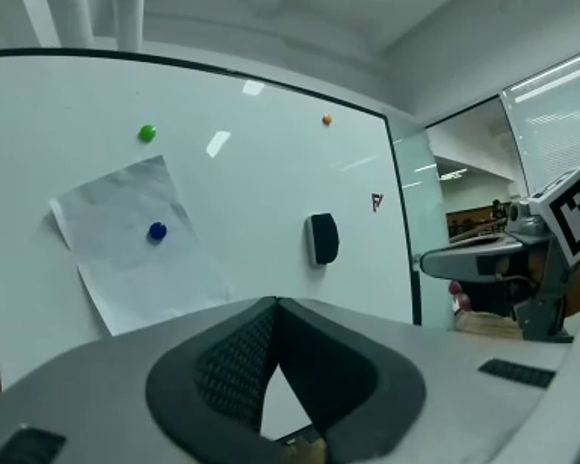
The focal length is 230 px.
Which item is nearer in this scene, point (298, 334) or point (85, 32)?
point (298, 334)

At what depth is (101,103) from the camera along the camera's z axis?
0.310m

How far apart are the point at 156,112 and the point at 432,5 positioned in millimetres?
3101

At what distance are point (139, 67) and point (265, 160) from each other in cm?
34.9

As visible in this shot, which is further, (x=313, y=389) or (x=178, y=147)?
(x=178, y=147)

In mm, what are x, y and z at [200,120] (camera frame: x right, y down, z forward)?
(-188, -229, 415)

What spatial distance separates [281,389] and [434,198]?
8.095 feet

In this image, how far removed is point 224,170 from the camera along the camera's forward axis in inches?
17.35

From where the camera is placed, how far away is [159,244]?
0.373 meters

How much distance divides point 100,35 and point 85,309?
1683 mm

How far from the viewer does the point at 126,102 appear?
334 millimetres

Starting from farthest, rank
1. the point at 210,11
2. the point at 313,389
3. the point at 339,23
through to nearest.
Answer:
the point at 339,23 > the point at 210,11 > the point at 313,389

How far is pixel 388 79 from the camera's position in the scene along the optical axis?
2412 millimetres

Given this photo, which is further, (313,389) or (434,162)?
(434,162)

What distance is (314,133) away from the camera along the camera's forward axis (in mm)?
572

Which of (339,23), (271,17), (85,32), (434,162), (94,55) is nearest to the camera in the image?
(94,55)

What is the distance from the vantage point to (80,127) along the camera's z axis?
29.3cm

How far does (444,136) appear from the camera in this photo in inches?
94.23

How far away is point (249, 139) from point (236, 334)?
1.523 feet

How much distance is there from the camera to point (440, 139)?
2381 mm

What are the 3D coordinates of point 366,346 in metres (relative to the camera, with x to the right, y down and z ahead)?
(0.025, 0.039, 0.073)

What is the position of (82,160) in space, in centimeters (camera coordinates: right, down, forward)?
(-36.6, -10.9, 29.9)

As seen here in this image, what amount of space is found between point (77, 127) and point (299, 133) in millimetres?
494
